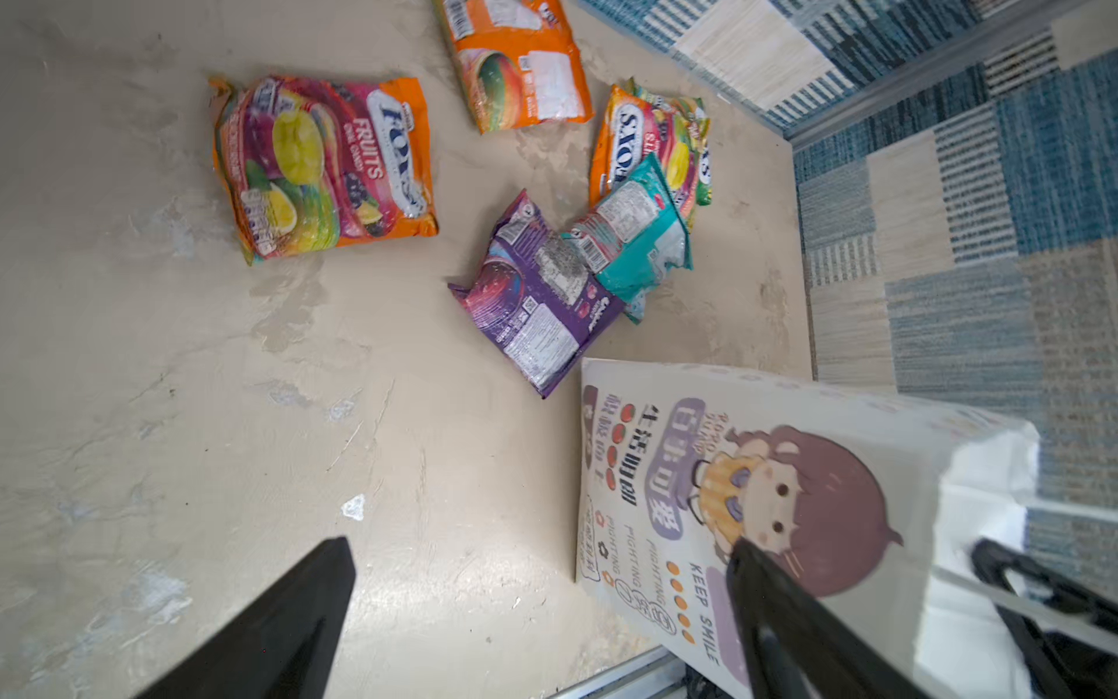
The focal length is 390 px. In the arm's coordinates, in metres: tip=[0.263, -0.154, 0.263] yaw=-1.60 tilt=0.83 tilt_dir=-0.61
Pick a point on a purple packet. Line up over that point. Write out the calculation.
Purple packet: at (537, 302)
Going straight down, the gripper lands at: (365, 468)
Gap right in the picture ≈ 0.130 m
Gap up in the picture ≈ 0.135 m
Picture right, in the arm's axes = (cos(yaw), sin(yaw)) = (cos(-1.60), sin(-1.60)) = (-0.029, -1.000)
Picture up, in the arm's axes = (-sin(yaw), cos(yaw)) = (1.000, -0.029)
Move = gap right · picture right + gap up · picture up = 0.130 · (-0.029, -1.000) + 0.135 · (1.000, -0.029) = (0.131, -0.134) m
Target = tip + move = (0.263, -0.154) + (0.131, -0.134) = (0.394, -0.288) m
Length of the move = √(0.131² + (-0.134)²) = 0.187 m
Lined up already (within 0.02 m)? 0.187 ≥ 0.02, so no
